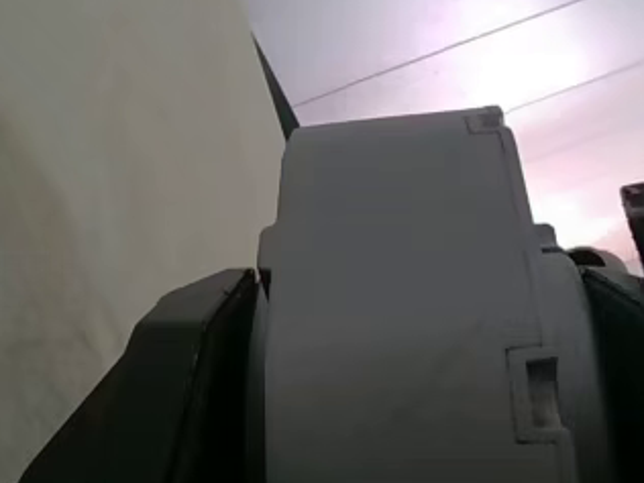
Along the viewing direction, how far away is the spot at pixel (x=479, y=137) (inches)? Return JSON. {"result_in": 4.2}
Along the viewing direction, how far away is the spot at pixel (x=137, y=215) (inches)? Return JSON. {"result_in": 9.8}
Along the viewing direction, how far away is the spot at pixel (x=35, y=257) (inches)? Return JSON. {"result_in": 6.9}
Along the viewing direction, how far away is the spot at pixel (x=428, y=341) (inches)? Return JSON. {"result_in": 3.2}
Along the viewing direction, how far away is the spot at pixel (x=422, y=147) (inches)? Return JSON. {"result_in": 4.1}
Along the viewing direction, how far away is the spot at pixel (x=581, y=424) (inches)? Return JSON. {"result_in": 3.1}
